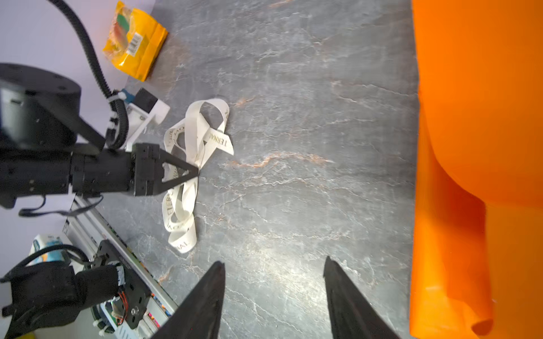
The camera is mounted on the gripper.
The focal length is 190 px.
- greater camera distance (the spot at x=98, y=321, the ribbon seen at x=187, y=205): The spot at x=98, y=321.
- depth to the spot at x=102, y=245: 43.4 centimetres.
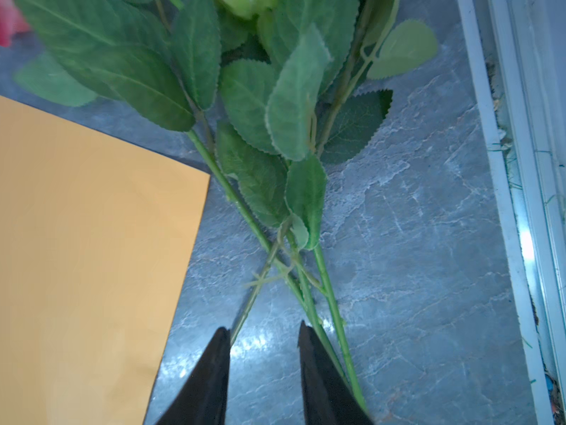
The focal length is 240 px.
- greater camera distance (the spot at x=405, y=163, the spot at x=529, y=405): The spot at x=529, y=405.
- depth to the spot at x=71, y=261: 15.2 centimetres.
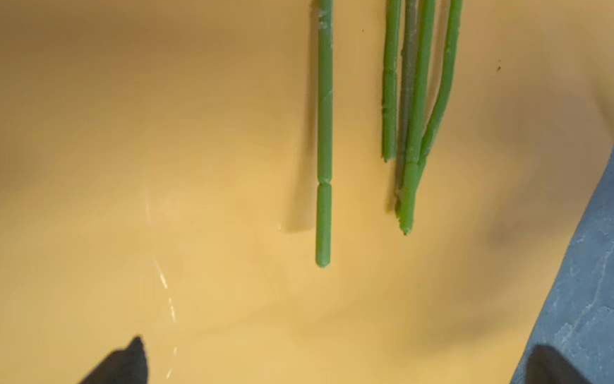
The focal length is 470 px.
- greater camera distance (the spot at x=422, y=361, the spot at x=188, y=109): The spot at x=422, y=361.
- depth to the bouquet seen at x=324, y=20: 17.7 centimetres.
